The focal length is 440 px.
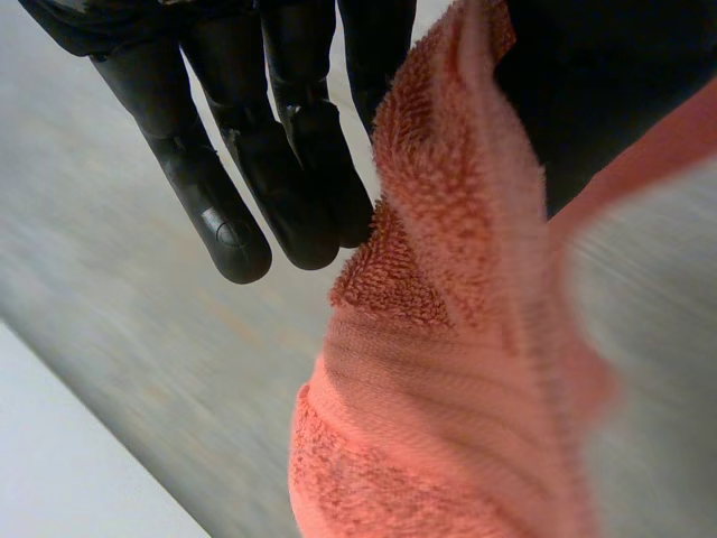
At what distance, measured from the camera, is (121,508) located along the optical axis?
1.827 ft

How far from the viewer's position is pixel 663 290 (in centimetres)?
50.8

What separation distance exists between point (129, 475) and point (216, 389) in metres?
0.163

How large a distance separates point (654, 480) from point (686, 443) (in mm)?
53

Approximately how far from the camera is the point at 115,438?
0.610 meters

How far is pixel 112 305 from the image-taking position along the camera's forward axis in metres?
0.653

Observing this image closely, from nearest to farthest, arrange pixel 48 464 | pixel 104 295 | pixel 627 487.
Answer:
pixel 627 487 → pixel 48 464 → pixel 104 295

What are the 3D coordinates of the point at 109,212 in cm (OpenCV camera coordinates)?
(-39.5, -9.5, 68.9)

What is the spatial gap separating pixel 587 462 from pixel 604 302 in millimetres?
184

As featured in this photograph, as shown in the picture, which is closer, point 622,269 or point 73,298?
point 622,269

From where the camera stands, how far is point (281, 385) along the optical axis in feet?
1.890

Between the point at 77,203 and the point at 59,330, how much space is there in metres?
0.204

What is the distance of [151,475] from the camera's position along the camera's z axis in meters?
0.589

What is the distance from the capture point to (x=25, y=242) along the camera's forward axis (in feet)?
2.341

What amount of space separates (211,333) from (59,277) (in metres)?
0.284

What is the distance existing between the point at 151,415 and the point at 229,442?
0.123 m

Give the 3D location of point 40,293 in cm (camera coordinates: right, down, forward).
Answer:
(-50.2, 3.2, 68.6)

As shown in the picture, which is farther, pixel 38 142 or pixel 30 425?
pixel 38 142

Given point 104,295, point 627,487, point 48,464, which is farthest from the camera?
point 104,295

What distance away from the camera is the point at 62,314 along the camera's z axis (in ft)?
2.195

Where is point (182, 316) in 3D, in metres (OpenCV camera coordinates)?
(-0.253, 0.063, 0.626)

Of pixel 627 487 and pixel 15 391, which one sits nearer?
pixel 627 487

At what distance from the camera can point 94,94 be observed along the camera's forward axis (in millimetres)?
746
